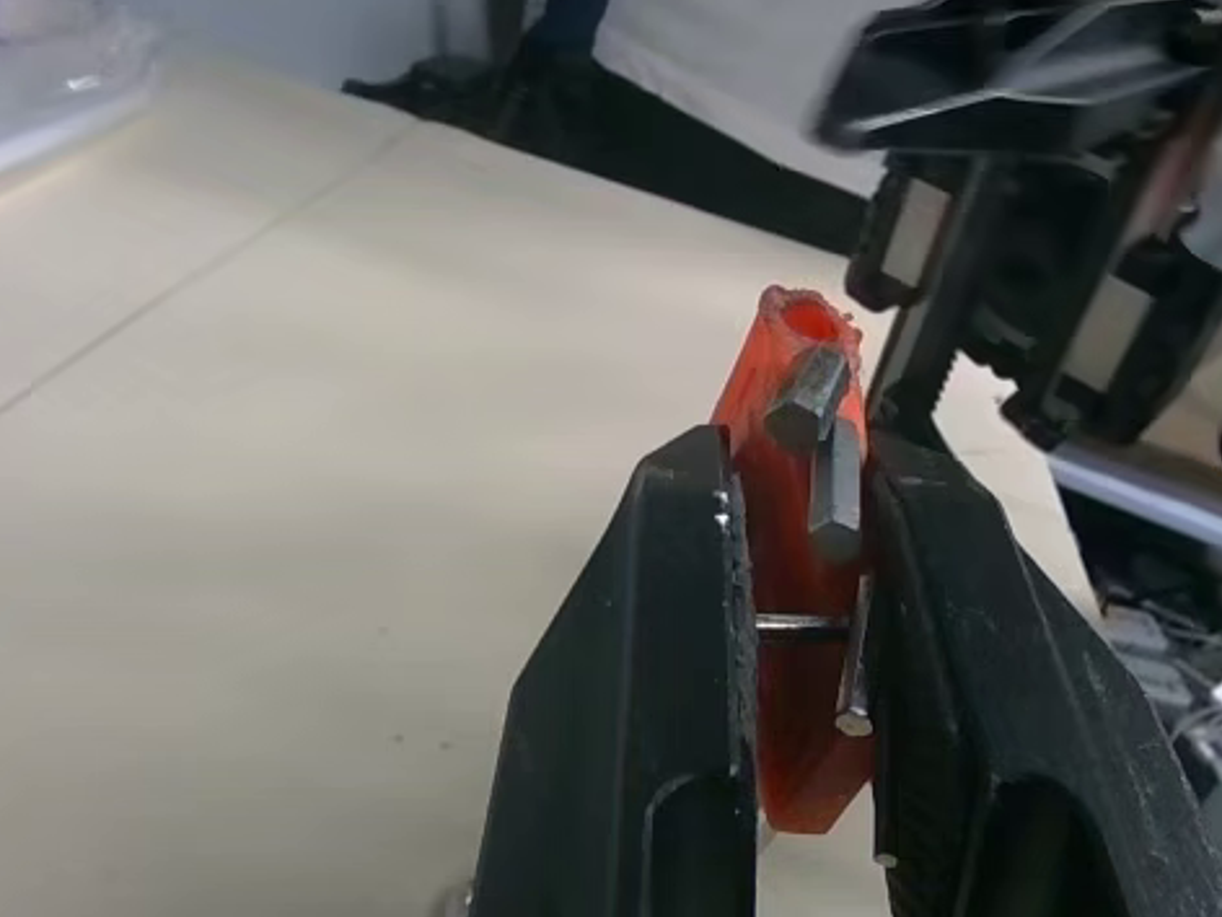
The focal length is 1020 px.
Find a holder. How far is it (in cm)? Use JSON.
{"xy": [798, 537], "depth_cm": 8.6}
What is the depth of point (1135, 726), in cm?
6.3
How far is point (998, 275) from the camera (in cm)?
17.4
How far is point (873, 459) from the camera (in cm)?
8.6
